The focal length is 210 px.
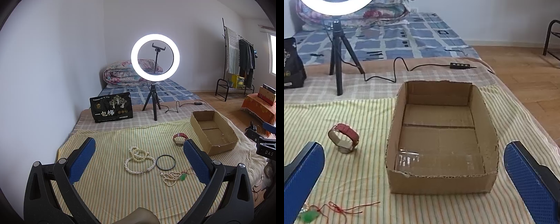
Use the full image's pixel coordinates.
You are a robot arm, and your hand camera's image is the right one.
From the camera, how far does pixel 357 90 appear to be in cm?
57.3

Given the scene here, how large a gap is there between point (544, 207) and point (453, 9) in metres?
1.86

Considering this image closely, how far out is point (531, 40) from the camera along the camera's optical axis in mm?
1927

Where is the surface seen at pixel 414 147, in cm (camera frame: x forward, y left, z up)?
(39.6, 1.4, -6.8)

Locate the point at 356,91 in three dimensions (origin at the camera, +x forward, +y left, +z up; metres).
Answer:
(0.570, 0.180, 0.055)

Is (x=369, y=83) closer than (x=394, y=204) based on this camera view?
No

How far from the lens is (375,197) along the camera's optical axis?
314mm

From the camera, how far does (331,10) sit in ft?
1.57

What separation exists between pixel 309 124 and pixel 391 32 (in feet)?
2.71

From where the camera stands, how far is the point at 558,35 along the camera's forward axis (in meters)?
1.56

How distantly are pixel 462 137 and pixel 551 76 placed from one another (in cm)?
140.0

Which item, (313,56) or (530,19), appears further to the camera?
(530,19)

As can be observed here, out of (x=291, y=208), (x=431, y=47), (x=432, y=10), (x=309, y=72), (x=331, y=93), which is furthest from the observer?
(x=432, y=10)

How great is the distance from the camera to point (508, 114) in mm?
491

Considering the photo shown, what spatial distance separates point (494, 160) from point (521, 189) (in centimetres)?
24.6

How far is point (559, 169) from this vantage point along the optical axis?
1.148 ft

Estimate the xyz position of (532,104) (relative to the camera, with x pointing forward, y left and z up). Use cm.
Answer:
(112.6, -63.9, 2.6)

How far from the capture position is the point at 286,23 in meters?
1.01

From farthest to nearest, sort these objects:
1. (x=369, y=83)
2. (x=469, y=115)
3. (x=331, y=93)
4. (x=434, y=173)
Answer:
(x=369, y=83) → (x=331, y=93) → (x=469, y=115) → (x=434, y=173)

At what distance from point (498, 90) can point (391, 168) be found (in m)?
0.39

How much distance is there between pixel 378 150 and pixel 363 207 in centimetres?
12.3

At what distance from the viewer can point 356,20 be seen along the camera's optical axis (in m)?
1.18

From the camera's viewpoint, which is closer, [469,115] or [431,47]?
[469,115]
